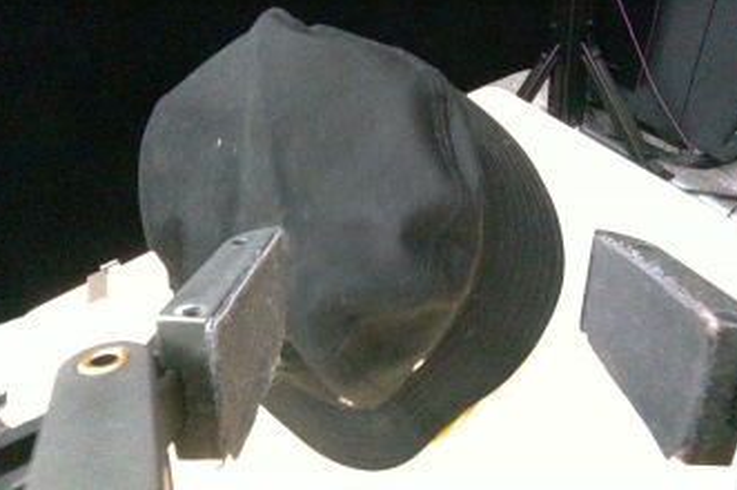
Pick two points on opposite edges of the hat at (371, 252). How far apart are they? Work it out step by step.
True size ≈ 24.3 cm
Edges: (211, 58), (489, 394)
Apparent size = sqrt((489 - 211)^2 + (394 - 58)^2) = 436 px
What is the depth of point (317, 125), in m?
0.191
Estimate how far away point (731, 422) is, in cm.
6.7
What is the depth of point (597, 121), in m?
1.554
